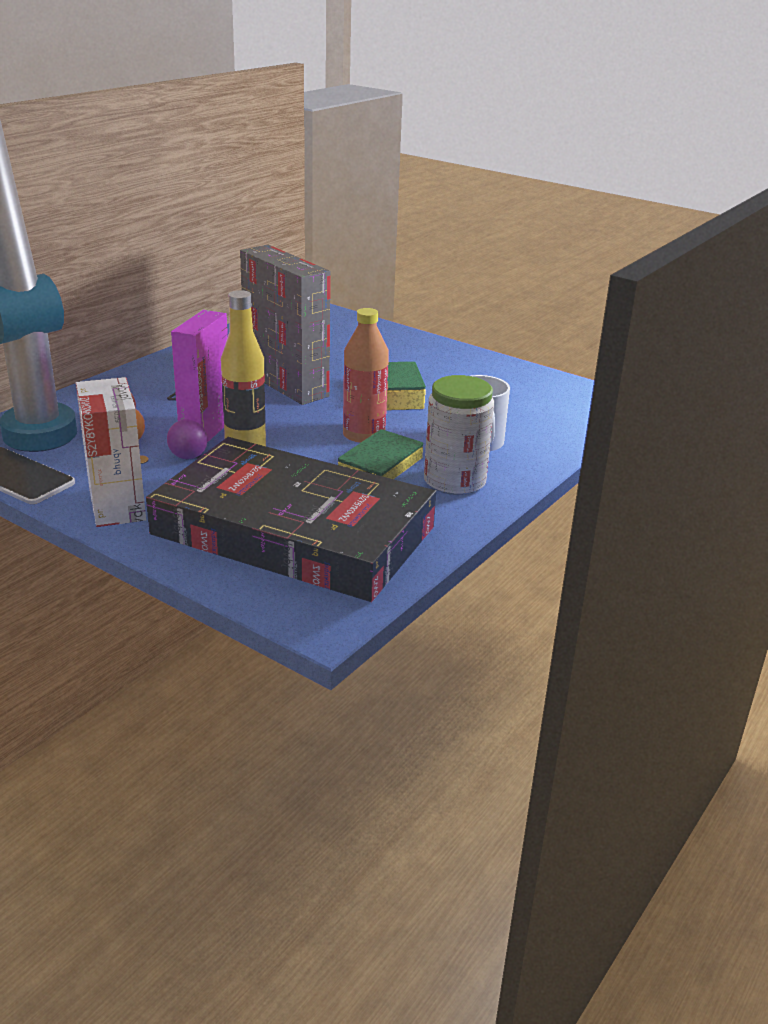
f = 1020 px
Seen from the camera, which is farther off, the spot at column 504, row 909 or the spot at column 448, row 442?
The spot at column 504, row 909 is the more distant one.
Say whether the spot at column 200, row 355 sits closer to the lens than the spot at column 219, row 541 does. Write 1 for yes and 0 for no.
0
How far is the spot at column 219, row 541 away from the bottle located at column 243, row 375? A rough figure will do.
Around 1 ft.
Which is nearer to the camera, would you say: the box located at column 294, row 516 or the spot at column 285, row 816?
The box located at column 294, row 516 is closer to the camera.
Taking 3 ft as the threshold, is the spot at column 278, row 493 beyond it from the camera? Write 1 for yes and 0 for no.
1
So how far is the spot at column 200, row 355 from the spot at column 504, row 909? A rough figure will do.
Estimated: 3 ft.
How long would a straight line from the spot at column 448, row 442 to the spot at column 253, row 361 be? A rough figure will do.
My estimate is 1 ft.
